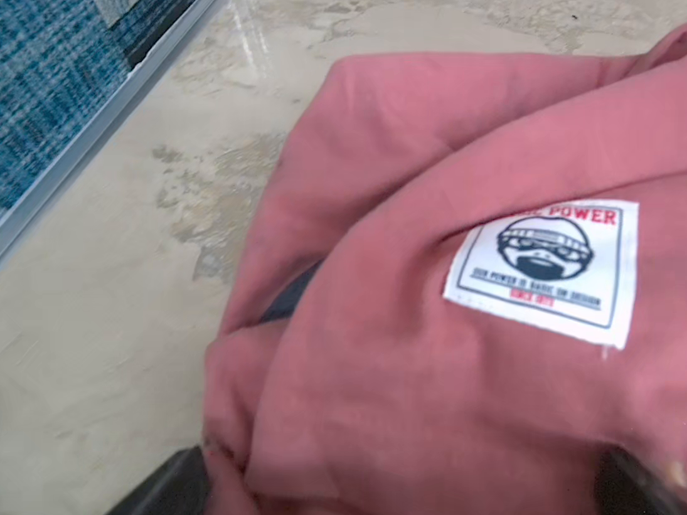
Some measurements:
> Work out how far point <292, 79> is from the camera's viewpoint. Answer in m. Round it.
0.27
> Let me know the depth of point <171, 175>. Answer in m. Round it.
0.24
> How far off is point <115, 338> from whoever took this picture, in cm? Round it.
19
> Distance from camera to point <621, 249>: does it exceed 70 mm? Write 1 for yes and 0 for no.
1
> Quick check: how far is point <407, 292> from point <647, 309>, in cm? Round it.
6
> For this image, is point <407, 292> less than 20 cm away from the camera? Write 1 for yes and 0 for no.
1
